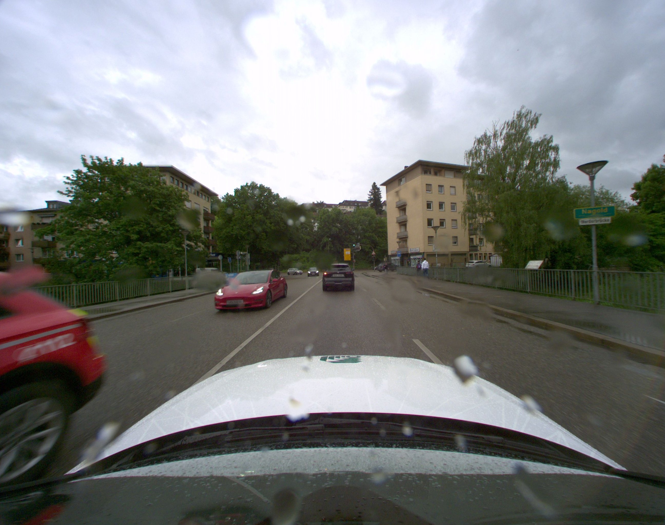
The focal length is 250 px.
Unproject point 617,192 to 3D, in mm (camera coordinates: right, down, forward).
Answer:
(32579, -7847, 28869)

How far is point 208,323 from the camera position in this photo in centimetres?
668

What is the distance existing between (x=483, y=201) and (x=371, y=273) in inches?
746

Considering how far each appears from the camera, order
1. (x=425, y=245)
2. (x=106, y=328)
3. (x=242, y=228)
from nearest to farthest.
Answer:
(x=106, y=328) → (x=242, y=228) → (x=425, y=245)

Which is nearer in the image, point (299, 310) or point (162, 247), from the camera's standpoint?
point (299, 310)

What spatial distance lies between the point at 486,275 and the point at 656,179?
6195 centimetres

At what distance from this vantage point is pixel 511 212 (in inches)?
1009

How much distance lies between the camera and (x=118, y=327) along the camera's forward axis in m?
2.47

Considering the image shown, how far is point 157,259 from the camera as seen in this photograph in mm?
25006

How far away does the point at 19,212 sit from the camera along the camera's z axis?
163 feet

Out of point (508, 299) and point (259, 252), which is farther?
point (259, 252)

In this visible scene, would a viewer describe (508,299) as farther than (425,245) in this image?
No

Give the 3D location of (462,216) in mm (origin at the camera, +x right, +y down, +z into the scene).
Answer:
(17875, -6238, 35525)

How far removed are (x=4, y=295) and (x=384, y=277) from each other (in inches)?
1011

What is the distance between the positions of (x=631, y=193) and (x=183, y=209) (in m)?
89.5

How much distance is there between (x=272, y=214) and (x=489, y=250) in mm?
41147

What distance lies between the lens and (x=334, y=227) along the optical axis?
245 ft

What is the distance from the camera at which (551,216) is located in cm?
2565

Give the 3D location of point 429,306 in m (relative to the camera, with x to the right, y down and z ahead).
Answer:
(3.11, 1.52, 8.40)

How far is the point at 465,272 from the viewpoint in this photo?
15470mm

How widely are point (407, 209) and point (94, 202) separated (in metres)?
43.2

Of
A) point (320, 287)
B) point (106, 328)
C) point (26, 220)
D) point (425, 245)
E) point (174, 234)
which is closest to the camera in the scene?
point (106, 328)

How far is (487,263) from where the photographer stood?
39.9 metres
